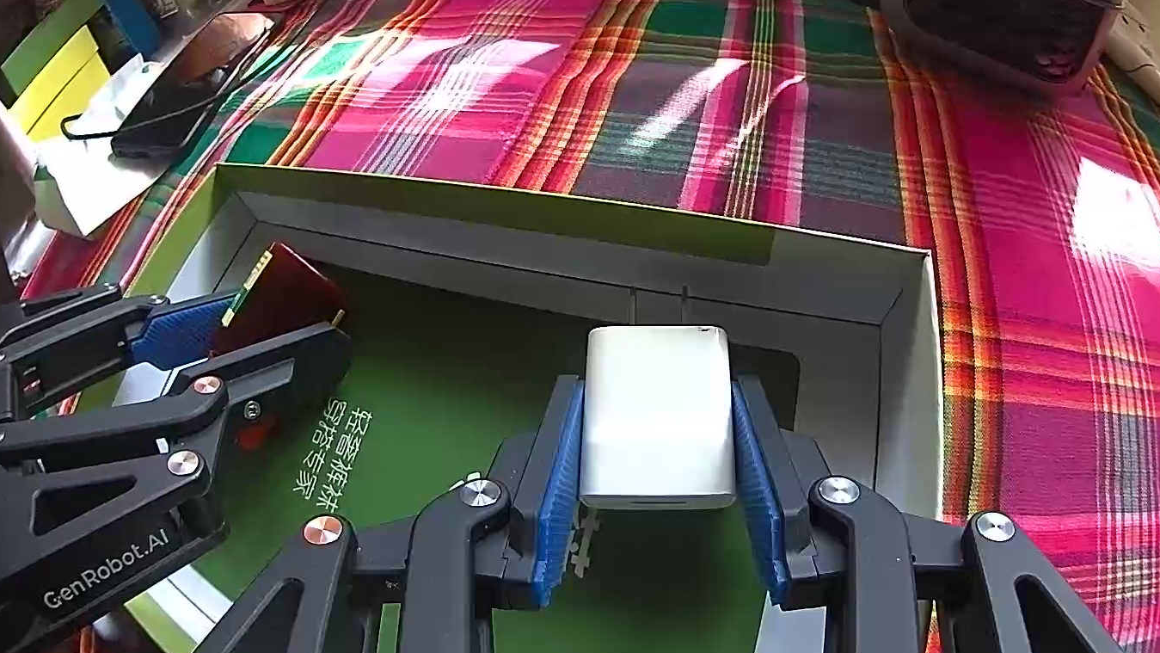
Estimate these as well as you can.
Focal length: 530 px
In terms of width, is the white charger @ (x=657, y=386) smaller than 5.6 cm? Answer yes or no.
yes
With the plaid cloth @ (x=690, y=60) as the destination, does the white charger @ (x=657, y=386) travel closer to the camera or farther from the camera?
farther
Which way does the white charger @ (x=657, y=386) have to go in the picture to reach the plaid cloth @ (x=690, y=60)? Up or down?
up
